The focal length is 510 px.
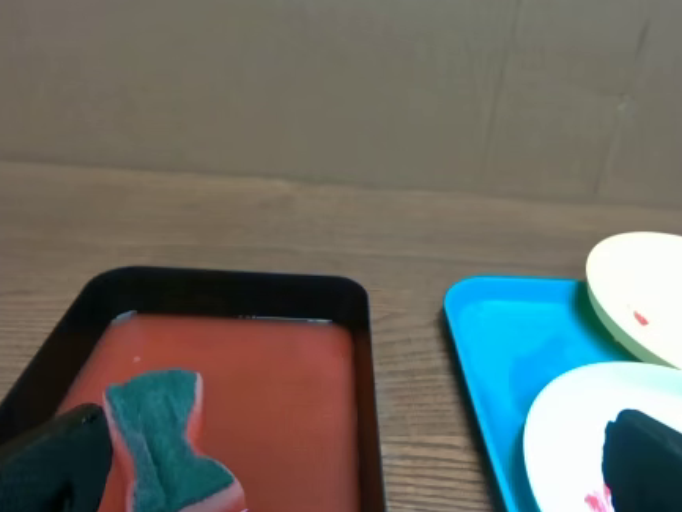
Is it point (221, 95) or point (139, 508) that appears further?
point (221, 95)

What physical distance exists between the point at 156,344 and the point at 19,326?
0.332 ft

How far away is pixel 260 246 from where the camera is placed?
1.575ft

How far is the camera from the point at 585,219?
0.57 m

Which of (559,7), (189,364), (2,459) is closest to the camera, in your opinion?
(2,459)

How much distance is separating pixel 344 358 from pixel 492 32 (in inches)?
15.57

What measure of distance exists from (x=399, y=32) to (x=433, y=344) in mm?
345

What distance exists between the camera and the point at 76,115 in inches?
23.22

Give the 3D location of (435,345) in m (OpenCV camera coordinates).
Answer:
(0.069, 0.065, 0.372)

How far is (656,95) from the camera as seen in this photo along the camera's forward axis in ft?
1.85

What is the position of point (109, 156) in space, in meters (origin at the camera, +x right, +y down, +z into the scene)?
(-0.274, -0.118, 0.613)

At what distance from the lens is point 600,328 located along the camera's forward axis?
15.48 inches

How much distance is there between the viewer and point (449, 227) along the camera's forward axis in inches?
21.14

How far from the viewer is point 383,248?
491mm

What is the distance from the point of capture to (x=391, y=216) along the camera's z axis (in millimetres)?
551

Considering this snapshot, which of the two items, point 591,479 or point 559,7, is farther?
point 559,7

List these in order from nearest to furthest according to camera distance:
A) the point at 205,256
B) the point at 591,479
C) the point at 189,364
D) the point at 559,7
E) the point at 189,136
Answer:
the point at 591,479 → the point at 189,364 → the point at 205,256 → the point at 559,7 → the point at 189,136

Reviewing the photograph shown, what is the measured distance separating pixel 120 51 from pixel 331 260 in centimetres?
33.3

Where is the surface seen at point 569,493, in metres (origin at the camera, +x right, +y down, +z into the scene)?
(0.122, 0.127, 0.268)

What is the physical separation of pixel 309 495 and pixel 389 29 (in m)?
0.46

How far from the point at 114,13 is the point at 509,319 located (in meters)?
0.50

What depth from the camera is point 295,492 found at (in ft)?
0.86

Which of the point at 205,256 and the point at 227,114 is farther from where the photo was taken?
the point at 227,114
